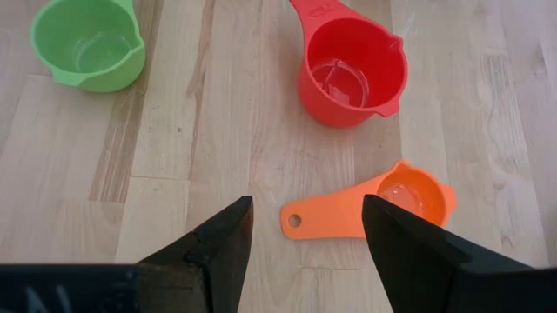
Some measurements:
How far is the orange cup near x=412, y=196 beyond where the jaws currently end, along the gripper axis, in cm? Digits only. 11.6
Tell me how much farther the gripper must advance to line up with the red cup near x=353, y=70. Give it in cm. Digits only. 18.5
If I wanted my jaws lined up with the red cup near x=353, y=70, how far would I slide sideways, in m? right by 0.059
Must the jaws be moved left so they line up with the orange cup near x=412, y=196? no
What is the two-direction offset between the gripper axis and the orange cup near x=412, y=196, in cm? right by 10.2, then down by 5.9
